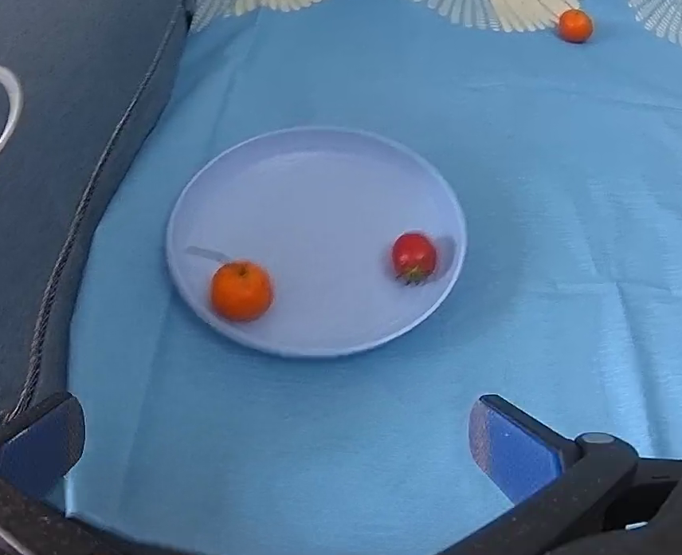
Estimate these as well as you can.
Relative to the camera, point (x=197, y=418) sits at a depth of 33.2 centimeters.
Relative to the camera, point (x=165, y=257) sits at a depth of 38.7 centimeters.
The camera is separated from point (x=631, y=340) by 36.6 centimeters.
